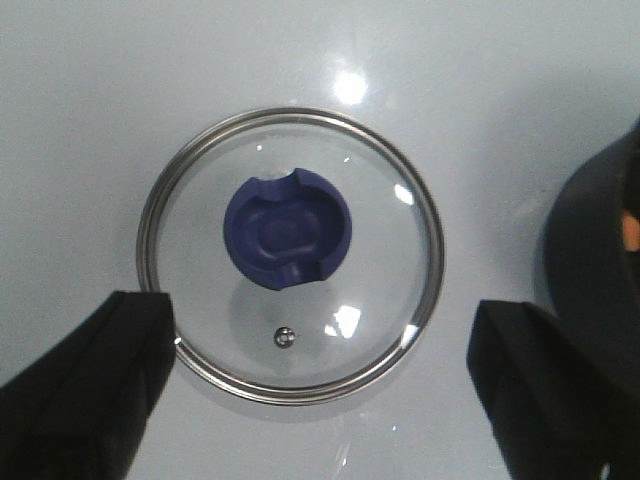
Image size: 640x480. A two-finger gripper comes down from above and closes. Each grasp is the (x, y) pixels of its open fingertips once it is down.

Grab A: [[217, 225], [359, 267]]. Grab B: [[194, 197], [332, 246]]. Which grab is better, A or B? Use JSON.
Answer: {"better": "A", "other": "finger_hits_object"}

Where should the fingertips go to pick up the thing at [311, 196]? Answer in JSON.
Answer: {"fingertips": [[213, 258], [366, 221]]}

